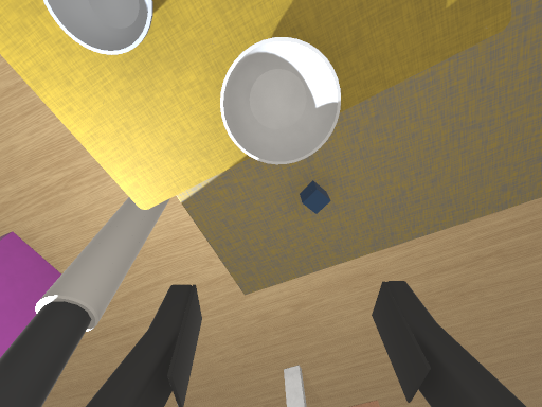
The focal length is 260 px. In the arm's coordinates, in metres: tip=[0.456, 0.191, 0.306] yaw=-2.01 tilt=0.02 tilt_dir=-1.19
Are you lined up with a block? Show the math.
Block: pixel (314, 197)
Going straight down, the gripper lands at: (267, 133)
Gap right in the picture ~ 0.057 m
Gap up in the picture ~ -0.074 m
Picture right, in the arm's axes = (cos(yaw), sin(yaw)) = (cos(-2.01), sin(-2.01)) = (-0.425, -0.905)
Picture up, in the arm's axes = (-sin(yaw), cos(yaw)) = (0.905, -0.425)
Move = gap right * picture right + gap up * picture up = 0.057 * (-0.425, -0.905) + (-0.074) * (0.905, -0.425) = (-0.091, -0.020) m
Target = tip + move = (0.456, 0.191) + (-0.091, -0.020) = (0.365, 0.171) m
Length of the move = sqrt((-0.091)**2 + (-0.020)**2) = 0.093 m
Lined up (within 0.02 m)? 0.093 >= 0.02, so no
